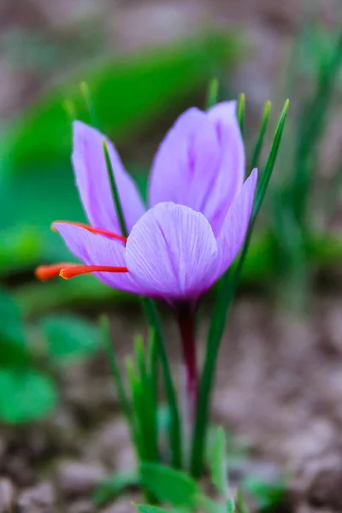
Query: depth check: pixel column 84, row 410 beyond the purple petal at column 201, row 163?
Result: yes
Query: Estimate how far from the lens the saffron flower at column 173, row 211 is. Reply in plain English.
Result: The depth is 23.0 centimeters.
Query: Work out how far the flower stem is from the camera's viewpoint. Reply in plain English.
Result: The flower stem sits about 26.6 centimeters away.
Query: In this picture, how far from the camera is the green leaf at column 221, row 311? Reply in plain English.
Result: It's 26.1 centimeters away.
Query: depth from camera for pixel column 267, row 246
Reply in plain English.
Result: Depth: 37.9 centimeters.
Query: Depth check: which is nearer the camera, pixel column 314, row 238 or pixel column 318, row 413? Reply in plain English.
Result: Pixel column 318, row 413 is nearer.
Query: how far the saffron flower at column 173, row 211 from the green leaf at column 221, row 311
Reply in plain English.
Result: 4.0 centimeters or so.
